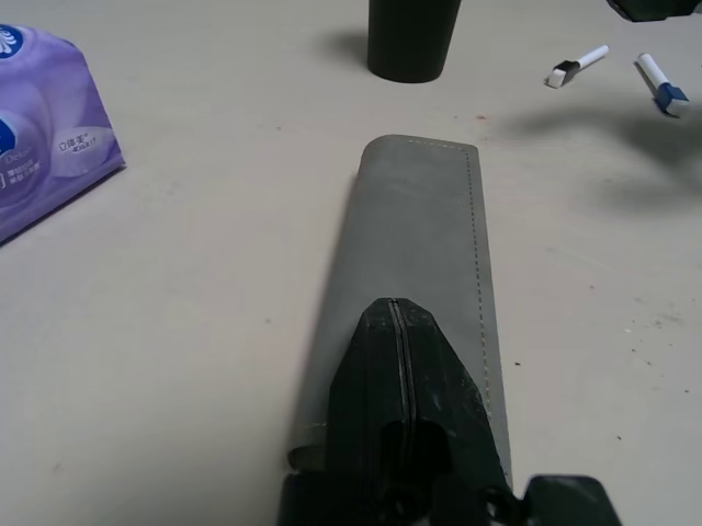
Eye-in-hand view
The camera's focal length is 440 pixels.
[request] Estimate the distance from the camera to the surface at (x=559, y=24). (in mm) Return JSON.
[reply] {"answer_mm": 447}
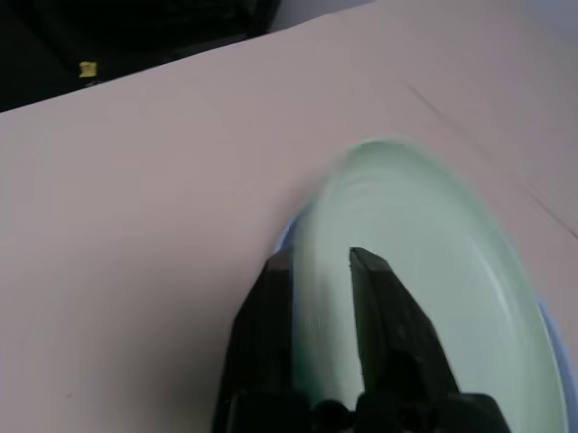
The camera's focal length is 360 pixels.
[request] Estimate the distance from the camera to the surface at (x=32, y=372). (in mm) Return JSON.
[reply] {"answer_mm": 130}
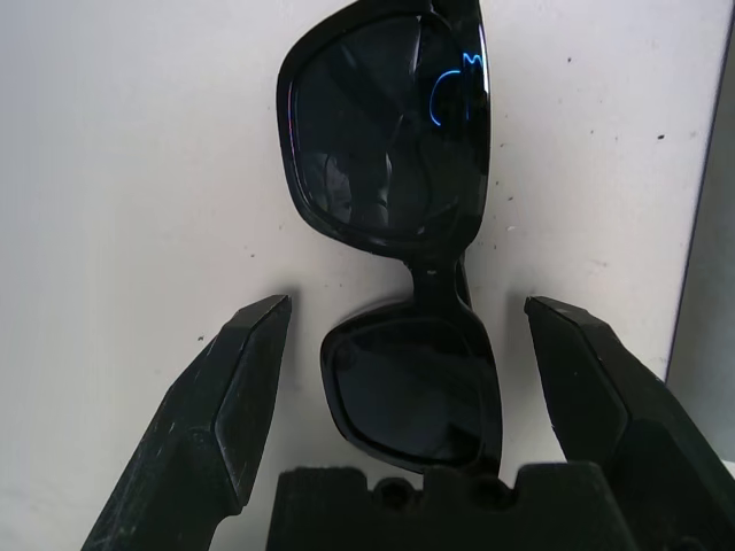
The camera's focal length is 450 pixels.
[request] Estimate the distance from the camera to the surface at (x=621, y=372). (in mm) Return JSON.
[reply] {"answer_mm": 87}
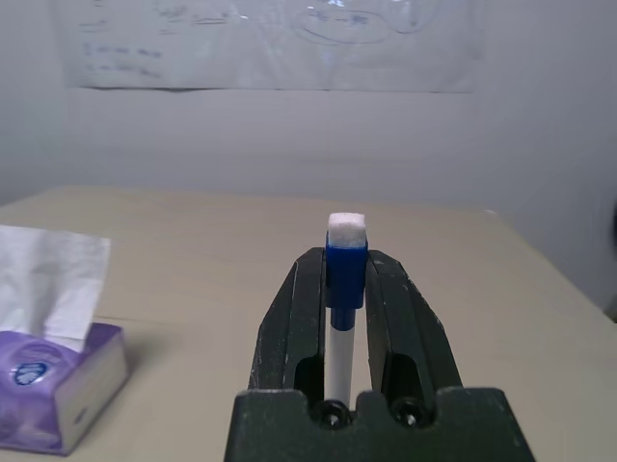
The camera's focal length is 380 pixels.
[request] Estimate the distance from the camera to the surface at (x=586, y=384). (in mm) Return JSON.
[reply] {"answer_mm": 394}
